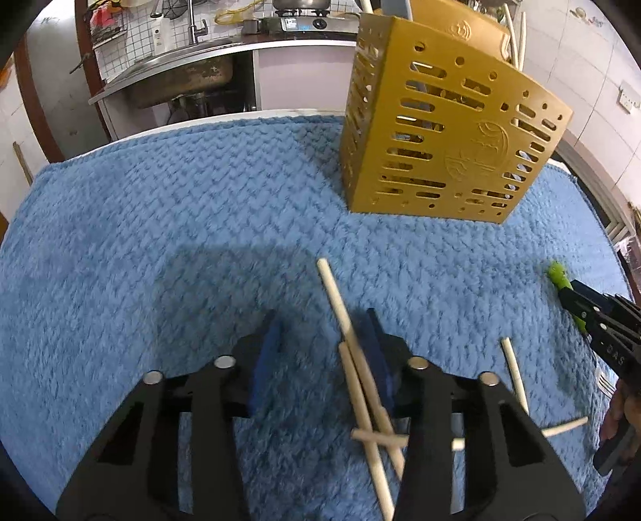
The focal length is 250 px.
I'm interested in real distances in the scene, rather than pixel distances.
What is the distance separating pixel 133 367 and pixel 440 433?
14.9 cm

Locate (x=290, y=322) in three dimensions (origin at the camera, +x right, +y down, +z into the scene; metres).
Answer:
(-0.016, 0.035, 0.127)

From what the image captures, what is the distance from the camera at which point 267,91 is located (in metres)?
0.789

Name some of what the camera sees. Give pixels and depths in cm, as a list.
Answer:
- chopsticks (353, 352): 11.6 cm

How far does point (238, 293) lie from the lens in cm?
13.2

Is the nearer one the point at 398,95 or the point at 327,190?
the point at 398,95

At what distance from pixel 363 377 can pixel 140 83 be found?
1048 millimetres

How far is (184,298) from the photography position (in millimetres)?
127

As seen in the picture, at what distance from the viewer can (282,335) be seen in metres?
0.122

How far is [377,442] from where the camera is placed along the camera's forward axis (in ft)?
0.298

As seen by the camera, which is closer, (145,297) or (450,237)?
(145,297)

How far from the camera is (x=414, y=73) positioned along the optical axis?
87 mm

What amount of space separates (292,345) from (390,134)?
123mm

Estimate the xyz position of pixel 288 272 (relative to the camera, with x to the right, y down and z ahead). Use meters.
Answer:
(-0.018, 0.010, 0.142)

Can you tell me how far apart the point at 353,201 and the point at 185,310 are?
12.7 centimetres

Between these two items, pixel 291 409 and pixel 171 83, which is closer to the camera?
pixel 291 409

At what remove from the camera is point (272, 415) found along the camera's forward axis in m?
0.099

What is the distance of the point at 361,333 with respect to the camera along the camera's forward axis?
0.122m
